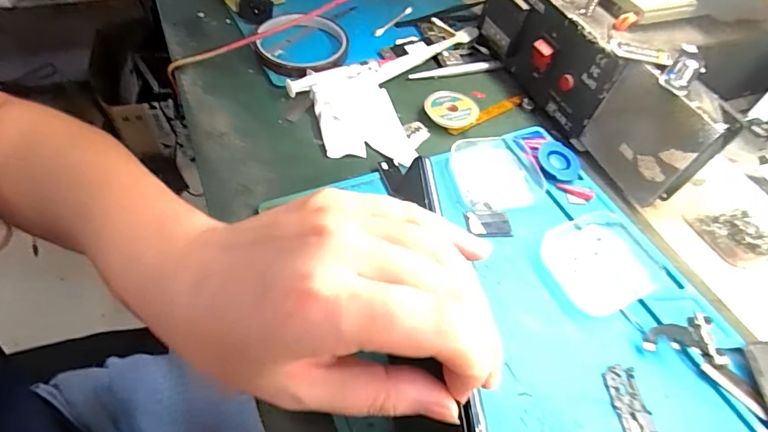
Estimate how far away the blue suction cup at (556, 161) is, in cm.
34.3
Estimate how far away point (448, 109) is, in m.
0.367
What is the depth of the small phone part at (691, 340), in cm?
26.8
